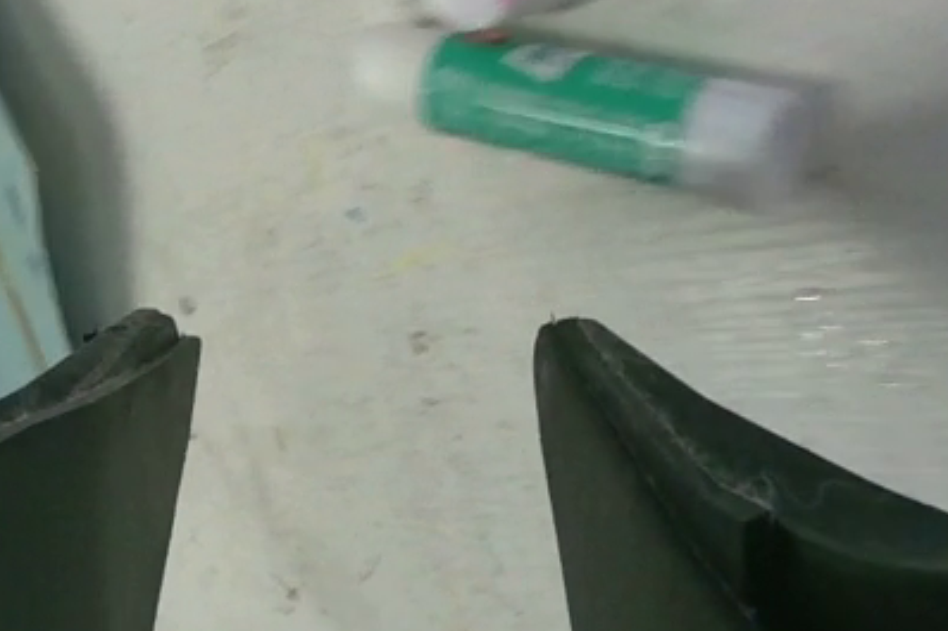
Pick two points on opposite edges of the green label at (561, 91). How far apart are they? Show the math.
Real span ≈ 1.8 cm
Edges: (547, 156), (571, 49)
Span in pixels = sqrt((571 - 547)^2 + (156 - 49)^2) = 110 px
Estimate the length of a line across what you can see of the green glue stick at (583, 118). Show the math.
Real span ≈ 1.8 cm
Edges: (576, 163), (595, 53)
Span in pixels = sqrt((595 - 576)^2 + (163 - 53)^2) = 112 px
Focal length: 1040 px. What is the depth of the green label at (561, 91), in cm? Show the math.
Distance from the camera = focal length * real span / span in pixels = 1040 * 1.8 / 110 = 17.0 cm
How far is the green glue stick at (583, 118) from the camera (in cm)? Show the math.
Distance from the camera = focal length * real span / span in pixels = 1040 * 1.8 / 112 = 16.7 cm
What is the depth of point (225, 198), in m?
0.254
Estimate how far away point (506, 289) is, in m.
0.209
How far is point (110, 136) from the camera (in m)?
0.275
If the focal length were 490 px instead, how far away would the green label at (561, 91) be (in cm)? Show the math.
Distance from the camera = focal length * real span / span in pixels = 490 * 1.8 / 110 = 8.0 cm
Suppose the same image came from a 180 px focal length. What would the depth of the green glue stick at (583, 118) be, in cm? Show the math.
Distance from the camera = focal length * real span / span in pixels = 180 * 1.8 / 112 = 2.9 cm
